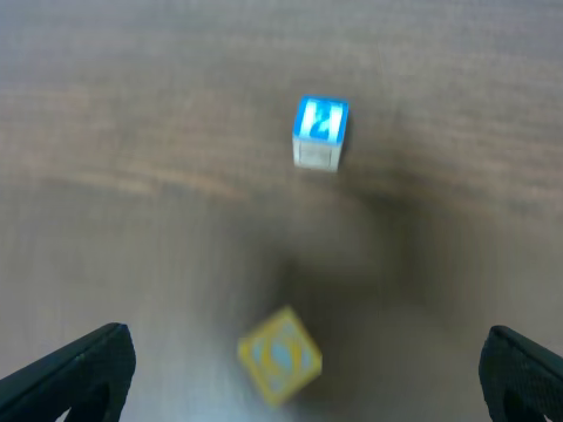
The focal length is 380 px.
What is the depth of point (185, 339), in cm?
20.3
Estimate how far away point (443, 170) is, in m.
0.247
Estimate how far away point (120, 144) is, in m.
0.253
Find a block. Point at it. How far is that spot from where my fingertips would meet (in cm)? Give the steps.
Where the fingertips would meet: pixel (300, 346), depth ≈ 9.5 cm
Block: pixel (323, 111), depth ≈ 22.7 cm
Ahead = object depth − fingertip depth = 22.7 − 9.5 = 13.2 cm
Right of the fingertips ≈ 1.2 cm
Down from the fingertips ≈ -9.3 cm
Distance = √(ahead² + right² + down²) = √(13.2² + 1.2² + (-9.3)²) = 16.2 cm
